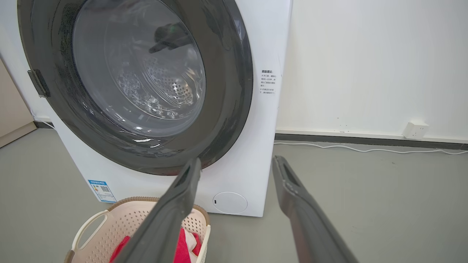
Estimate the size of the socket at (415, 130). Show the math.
Actual size ≈ 9.3 cm
Opposite edges: (411, 139), (420, 121)
Apparent size = √((420 - 411)² + (139 - 121)²) = 20 px
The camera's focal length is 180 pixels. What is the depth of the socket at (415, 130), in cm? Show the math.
Depth = focal length · actual size / apparent size = 180 · 9.3 / 20 = 83.7 cm
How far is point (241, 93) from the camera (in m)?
0.324
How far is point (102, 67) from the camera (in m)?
0.405
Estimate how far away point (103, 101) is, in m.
0.435
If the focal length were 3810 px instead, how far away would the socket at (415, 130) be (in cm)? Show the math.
Depth = focal length · actual size / apparent size = 3810 · 9.3 / 20 = 1771.7 cm
